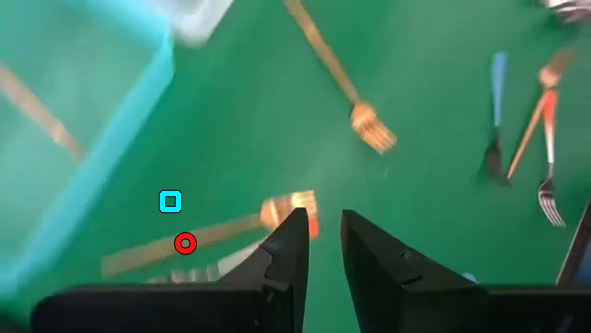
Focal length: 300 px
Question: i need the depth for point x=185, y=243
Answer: 0.300m

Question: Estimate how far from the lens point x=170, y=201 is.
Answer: 0.300m

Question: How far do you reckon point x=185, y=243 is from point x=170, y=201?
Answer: 0.045m

